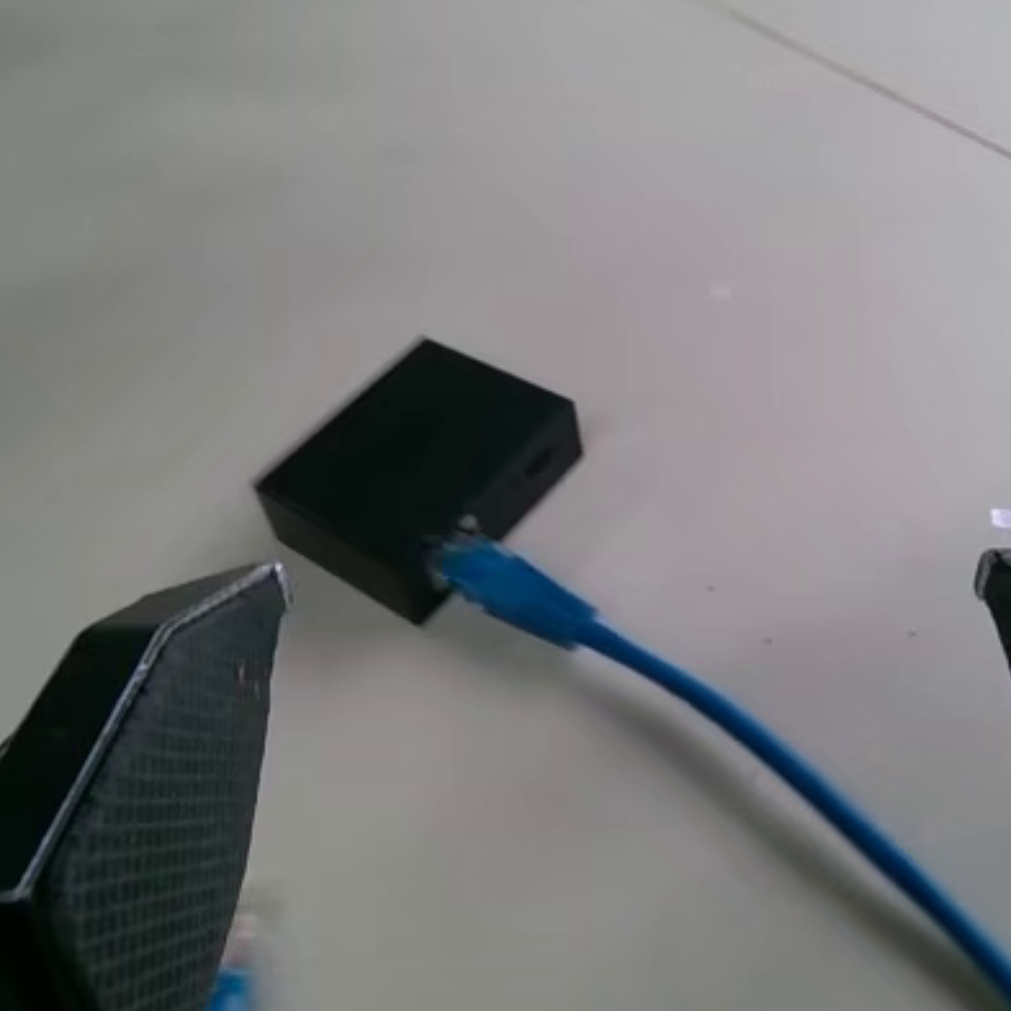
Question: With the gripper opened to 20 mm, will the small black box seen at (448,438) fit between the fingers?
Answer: no

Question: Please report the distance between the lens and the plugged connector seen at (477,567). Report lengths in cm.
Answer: 19.2

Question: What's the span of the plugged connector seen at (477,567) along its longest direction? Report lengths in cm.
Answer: 3.1

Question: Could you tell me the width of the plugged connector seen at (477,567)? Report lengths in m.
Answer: 0.012

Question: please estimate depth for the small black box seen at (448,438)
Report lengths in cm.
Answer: 21.1

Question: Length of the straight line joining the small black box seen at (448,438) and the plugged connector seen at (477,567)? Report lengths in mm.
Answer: 33

